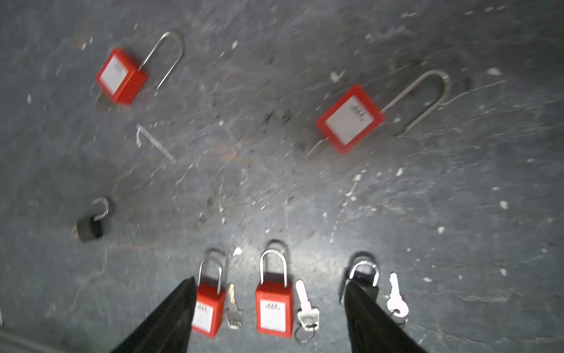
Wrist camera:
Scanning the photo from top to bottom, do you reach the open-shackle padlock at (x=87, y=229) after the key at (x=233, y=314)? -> no
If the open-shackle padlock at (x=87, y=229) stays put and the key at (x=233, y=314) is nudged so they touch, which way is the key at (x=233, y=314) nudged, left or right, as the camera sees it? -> left
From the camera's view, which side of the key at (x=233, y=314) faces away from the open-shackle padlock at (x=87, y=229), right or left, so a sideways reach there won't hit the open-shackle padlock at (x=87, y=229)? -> right
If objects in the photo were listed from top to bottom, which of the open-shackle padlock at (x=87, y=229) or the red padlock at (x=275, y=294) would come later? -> the red padlock
